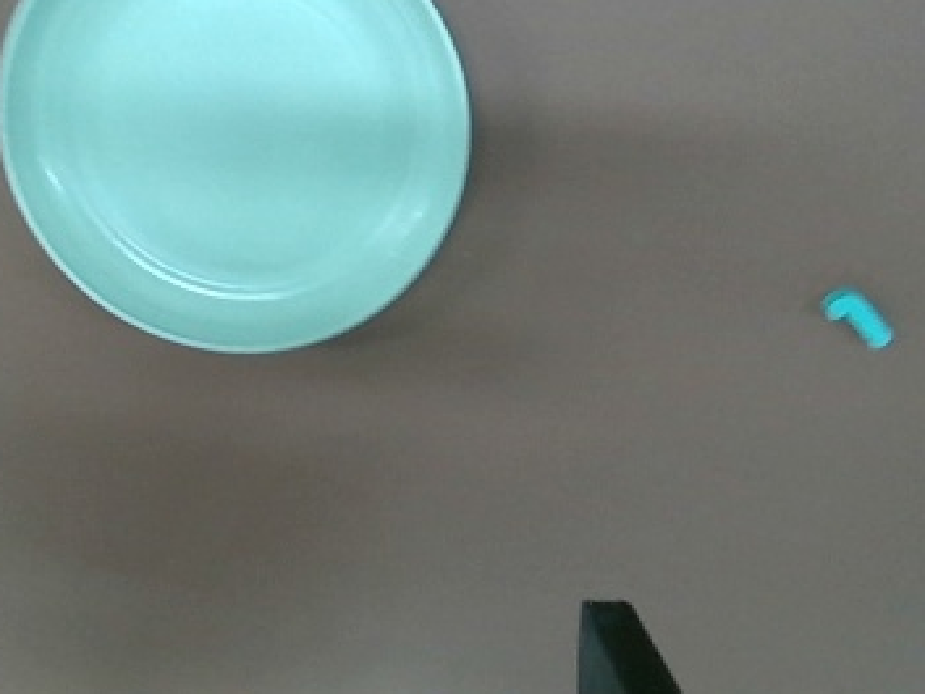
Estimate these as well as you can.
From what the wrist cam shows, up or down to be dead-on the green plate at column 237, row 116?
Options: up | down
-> up
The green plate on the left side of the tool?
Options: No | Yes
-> Yes
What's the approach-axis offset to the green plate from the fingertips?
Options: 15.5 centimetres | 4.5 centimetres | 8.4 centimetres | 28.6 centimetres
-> 28.6 centimetres
